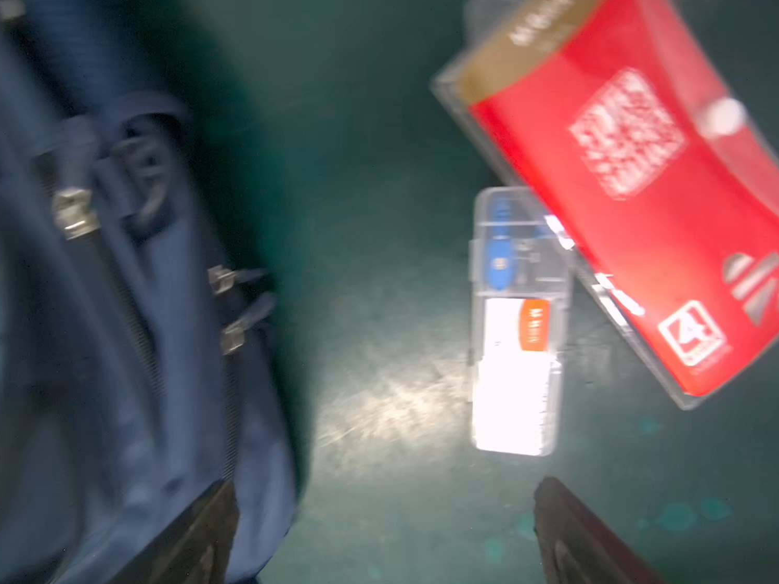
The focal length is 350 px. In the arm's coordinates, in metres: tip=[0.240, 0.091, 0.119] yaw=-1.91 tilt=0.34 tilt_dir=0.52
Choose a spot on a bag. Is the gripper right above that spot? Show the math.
Bag: at (75, 428)
Spot straight below the gripper: (429, 346)
Offset right in the picture ≈ -0.131 m
Offset up in the picture ≈ -0.009 m
Picture right, in the arm's axes = (cos(yaw), sin(yaw)) = (cos(-1.91), sin(-1.91)) = (-0.333, -0.943)
Picture up, in the arm's axes = (-sin(yaw), cos(yaw)) = (0.943, -0.333)
Move = offset right * picture right + offset up * picture up = -0.131 * (-0.333, -0.943) + (-0.009) * (0.943, -0.333) = (0.035, 0.127) m
Goal = tip + move = (0.240, 0.091) + (0.035, 0.127) = (0.275, 0.218) m
Length of the move = sqrt(0.035^2 + 0.127^2) = 0.132 m
Lined up (within 0.02 m)? 0.132 >= 0.02, so no
